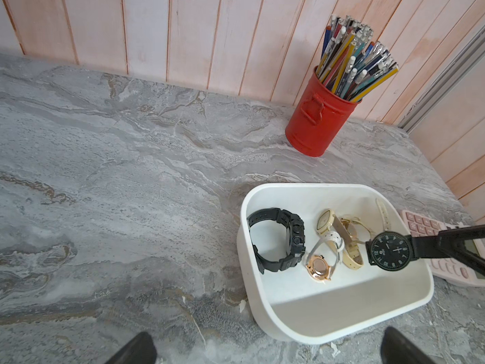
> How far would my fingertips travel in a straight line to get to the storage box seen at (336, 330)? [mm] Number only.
132
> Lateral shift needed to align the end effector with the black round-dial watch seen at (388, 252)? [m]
0.13 right
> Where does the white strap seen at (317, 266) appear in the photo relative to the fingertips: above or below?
above
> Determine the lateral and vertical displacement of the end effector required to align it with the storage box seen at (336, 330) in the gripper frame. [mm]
61 right, then 92 down
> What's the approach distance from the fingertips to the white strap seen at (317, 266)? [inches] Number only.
7
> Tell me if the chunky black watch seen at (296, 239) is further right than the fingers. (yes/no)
yes
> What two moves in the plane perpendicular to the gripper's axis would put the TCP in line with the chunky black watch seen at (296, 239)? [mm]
32 right, then 59 down
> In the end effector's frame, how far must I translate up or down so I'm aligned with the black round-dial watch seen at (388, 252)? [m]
0.06 down
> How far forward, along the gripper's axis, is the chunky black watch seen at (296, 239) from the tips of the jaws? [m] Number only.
0.16
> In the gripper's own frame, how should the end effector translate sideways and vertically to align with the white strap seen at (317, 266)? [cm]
7 right, then 11 down
